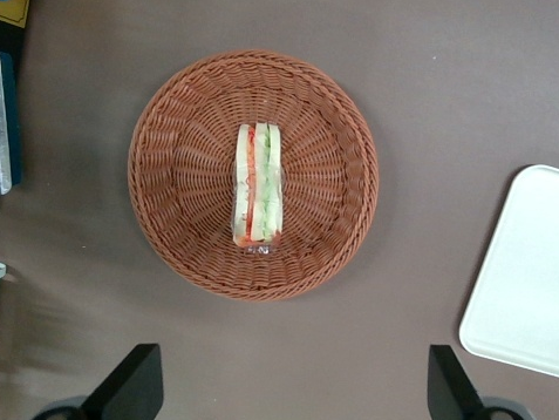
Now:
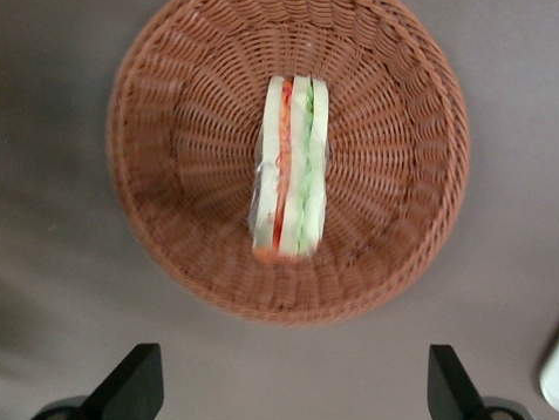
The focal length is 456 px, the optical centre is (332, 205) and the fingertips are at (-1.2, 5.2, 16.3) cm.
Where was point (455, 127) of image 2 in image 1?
[366, 150]
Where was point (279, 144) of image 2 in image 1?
[247, 169]
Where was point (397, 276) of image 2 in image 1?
[338, 257]
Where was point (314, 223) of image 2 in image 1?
[273, 218]
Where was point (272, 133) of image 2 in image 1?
[242, 162]
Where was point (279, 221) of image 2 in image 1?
[250, 218]
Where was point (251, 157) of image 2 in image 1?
[230, 182]
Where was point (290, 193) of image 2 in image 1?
[256, 200]
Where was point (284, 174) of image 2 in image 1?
[251, 188]
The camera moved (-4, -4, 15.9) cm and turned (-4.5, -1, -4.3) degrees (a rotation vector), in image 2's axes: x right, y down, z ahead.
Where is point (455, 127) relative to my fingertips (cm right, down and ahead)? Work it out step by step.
Match in image 1: (366, 150)
Lens distortion: small
With the camera's turn undone = (366, 150) rotated by (4.5, 1, 4.3) degrees = (380, 116)
Parallax in x = 380 - 455 = -75 px
Pixels from centre = 380 - 332 = 48 px
Depth = (focal length · move right - pixels from centre · move ahead) / parallax = (456 · (-4) - 48 · 15.9) / (-75) = (-1824 - 763.2) / (-75) = -2587.2 / (-75) = 34.5 cm
Right of the camera = (x - centre x) · depth / focal length = (455 - 332) · 34.5 / 456 = 9.3 cm
Down from the camera = (y - centre y) · depth / focal length = (127 - 205) · 34.5 / 456 = -5.9 cm
Offset = (right, down, depth) - fingertips = (9.3, -5.9, 34.5) - (-1.2, 5.2, 16.3) = (10.5, -11.1, 18.2) cm
Between the fingers? no
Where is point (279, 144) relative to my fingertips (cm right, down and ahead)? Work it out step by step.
Match in image 1: (247, 169)
Lens distortion: small
With the camera's turn undone = (247, 169) rotated by (4.5, 1, 4.3) degrees = (259, 127)
Parallax in x = 259 - 279 = -20 px
Pixels from centre = 259 - 332 = -73 px
Depth = (focal length · move right - pixels from centre · move ahead) / parallax = (456 · (-4) - (-73) · 15.9) / (-20) = (-1824 - (-1160.7)) / (-20) = -663.3 / (-20) = 33.2 cm
Right of the camera = (x - centre x) · depth / focal length = (279 - 332) · 33.2 / 456 = -3.9 cm
Down from the camera = (y - centre y) · depth / focal length = (144 - 205) · 33.2 / 456 = -4.4 cm
Offset = (right, down, depth) - fingertips = (-3.9, -4.4, 33.2) - (-1.2, 5.2, 16.3) = (-2.7, -9.6, 16.9) cm
Between the fingers? no
